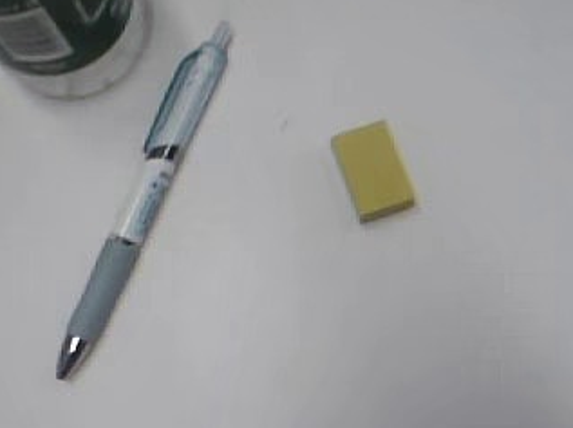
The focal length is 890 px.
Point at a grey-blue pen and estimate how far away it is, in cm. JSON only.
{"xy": [201, 71], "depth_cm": 33.2}
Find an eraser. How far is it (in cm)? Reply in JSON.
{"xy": [378, 179], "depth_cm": 31.3}
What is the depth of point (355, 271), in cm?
31.8
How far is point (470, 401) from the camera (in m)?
0.31
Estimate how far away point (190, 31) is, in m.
0.34
